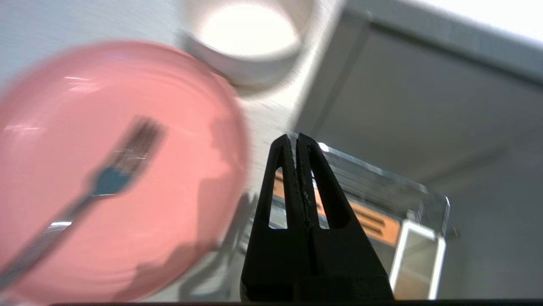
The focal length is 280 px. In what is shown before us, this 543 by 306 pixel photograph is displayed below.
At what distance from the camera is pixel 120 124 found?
240 mm

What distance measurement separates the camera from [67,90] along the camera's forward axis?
0.241 m

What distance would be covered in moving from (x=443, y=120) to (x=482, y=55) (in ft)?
0.590

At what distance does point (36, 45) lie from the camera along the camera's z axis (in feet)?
0.926

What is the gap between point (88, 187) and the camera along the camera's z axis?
221 mm

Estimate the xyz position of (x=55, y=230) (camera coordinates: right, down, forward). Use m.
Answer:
(-0.164, 0.056, 0.208)

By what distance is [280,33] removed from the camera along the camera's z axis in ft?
0.978

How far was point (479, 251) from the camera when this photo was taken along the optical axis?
438 millimetres

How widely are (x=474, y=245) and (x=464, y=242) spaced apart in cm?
2.3

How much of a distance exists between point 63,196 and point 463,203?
24.18 inches

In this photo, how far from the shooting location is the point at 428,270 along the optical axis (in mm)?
478

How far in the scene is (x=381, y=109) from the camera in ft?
1.777

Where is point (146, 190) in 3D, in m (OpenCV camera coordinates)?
(-0.100, 0.027, 0.222)

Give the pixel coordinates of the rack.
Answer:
(382, 199)

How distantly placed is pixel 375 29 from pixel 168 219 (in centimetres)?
36.8

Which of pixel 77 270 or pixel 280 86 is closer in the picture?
pixel 77 270

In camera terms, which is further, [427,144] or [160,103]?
[427,144]

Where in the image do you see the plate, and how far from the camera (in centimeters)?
(68,142), 23.1 centimeters

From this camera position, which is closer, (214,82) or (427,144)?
(214,82)
